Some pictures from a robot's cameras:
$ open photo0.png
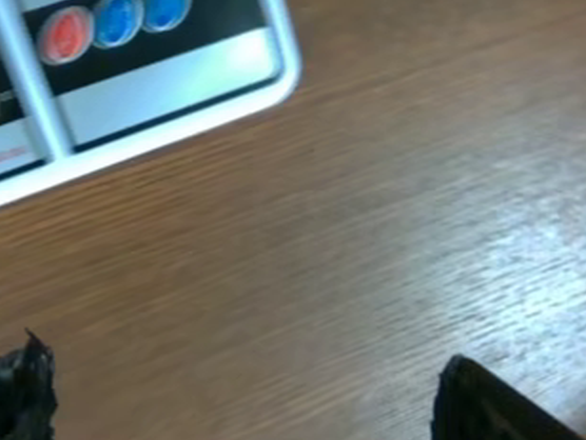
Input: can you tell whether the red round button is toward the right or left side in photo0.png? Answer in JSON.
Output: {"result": "left"}
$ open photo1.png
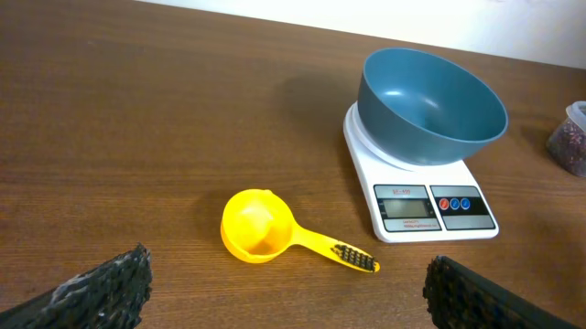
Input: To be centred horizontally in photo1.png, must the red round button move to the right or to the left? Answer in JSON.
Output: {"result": "left"}
